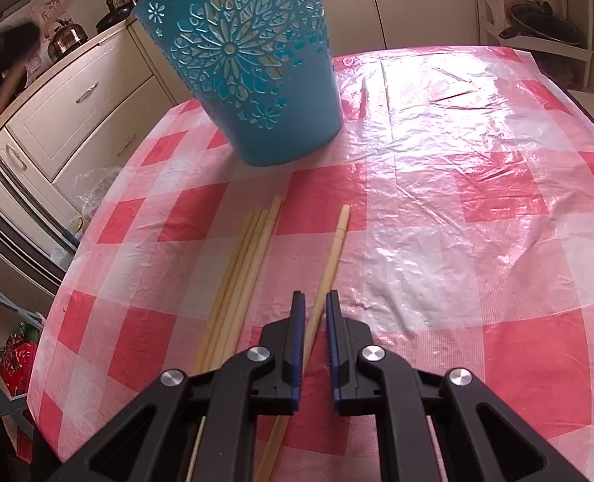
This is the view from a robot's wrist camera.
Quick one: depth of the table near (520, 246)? About 106 mm.
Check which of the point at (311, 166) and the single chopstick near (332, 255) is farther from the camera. The point at (311, 166).
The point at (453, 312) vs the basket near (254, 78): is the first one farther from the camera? No.
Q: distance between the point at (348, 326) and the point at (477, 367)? About 59 mm.
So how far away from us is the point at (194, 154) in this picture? About 271 mm.
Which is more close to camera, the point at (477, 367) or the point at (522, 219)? The point at (477, 367).
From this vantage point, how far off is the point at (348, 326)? About 96 mm.
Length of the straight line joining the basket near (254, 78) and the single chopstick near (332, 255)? About 115 mm.
